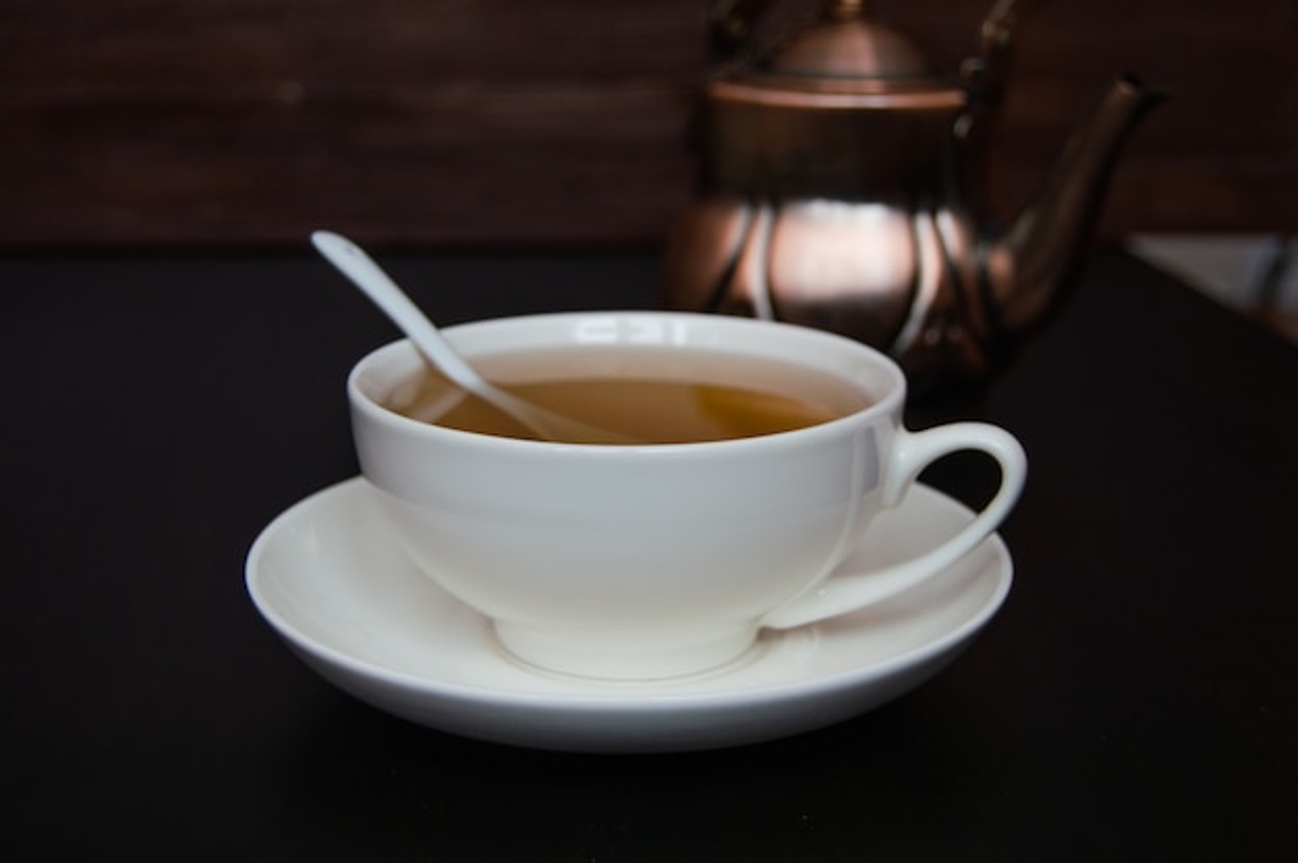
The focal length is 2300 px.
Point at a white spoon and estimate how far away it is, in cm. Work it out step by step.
Pixel: (444, 351)
Edges: (312, 239), (635, 442)
Apparent span = √((635 − 312)² + (442 − 239)²) = 381 px
Actual span ≈ 7.8 cm
Depth = focal length × actual span / apparent span = 2300 × 7.8 / 381 = 47.1 cm
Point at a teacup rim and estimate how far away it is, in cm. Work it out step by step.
Pixel: (650, 447)
Edges: (347, 388), (907, 384)
Apparent span = √((907 − 347)² + (388 − 384)²) = 560 px
Actual span ≈ 10.5 cm
Depth = focal length × actual span / apparent span = 2300 × 10.5 / 560 = 43.1 cm
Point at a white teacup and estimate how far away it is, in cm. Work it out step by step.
Pixel: (660, 505)
Edges: (380, 505), (1014, 498)
Apparent span = √((1014 − 380)² + (505 − 498)²) = 634 px
Actual span ≈ 11.4 cm
Depth = focal length × actual span / apparent span = 2300 × 11.4 / 634 = 41.4 cm
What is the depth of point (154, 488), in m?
0.548
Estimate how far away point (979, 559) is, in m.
0.447
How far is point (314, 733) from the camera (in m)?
0.411
